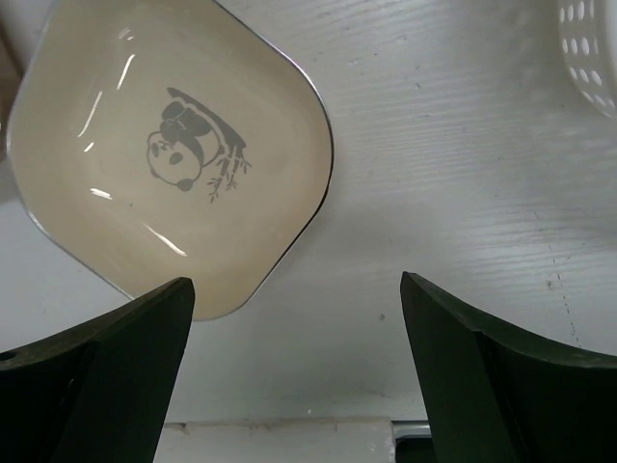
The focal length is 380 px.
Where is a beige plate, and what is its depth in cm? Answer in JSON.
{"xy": [170, 142], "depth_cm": 20.4}
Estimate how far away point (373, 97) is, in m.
0.181
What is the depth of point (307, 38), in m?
0.177
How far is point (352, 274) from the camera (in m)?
0.210
